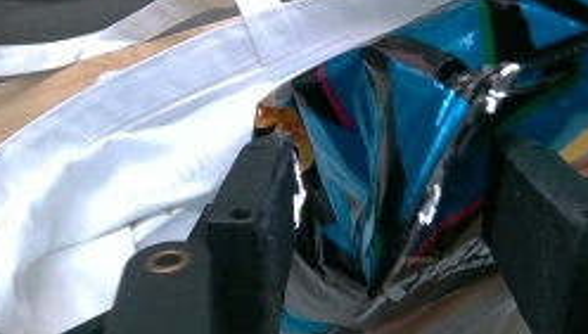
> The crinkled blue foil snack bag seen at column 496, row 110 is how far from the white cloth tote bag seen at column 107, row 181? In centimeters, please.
around 23.0 cm
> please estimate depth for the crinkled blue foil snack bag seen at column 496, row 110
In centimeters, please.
around 8.7 cm
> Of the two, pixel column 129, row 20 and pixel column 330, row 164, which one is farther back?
pixel column 129, row 20
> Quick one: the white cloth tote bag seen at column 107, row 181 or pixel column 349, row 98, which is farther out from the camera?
the white cloth tote bag seen at column 107, row 181
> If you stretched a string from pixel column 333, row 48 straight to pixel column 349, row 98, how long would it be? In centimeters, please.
around 20.7 cm
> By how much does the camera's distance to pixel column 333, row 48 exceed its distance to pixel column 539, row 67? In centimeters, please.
around 21.3 cm
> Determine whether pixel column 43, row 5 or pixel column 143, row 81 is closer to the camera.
pixel column 143, row 81
